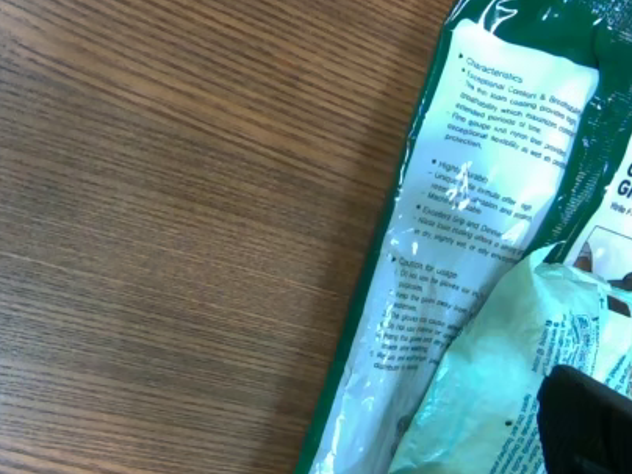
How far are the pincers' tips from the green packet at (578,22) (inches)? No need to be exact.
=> 6
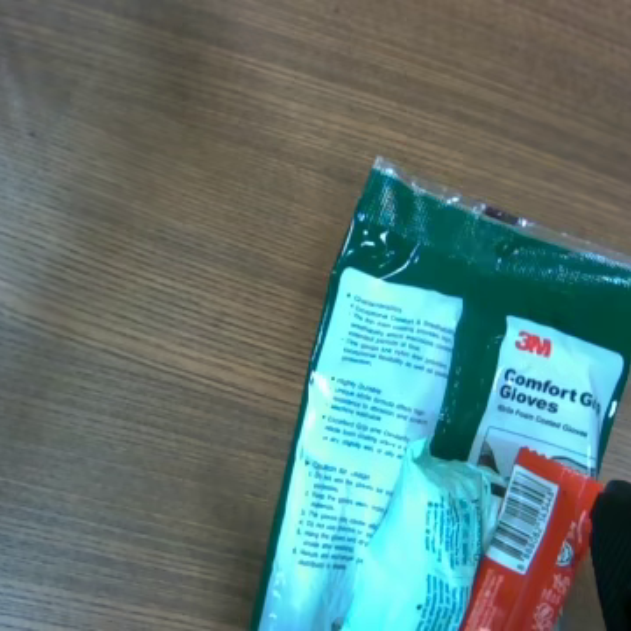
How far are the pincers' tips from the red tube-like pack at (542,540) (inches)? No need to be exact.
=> 5
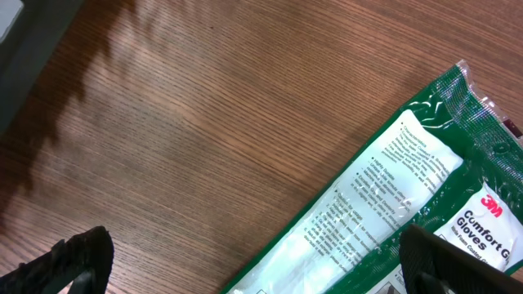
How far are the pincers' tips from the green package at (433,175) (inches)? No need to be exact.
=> 6
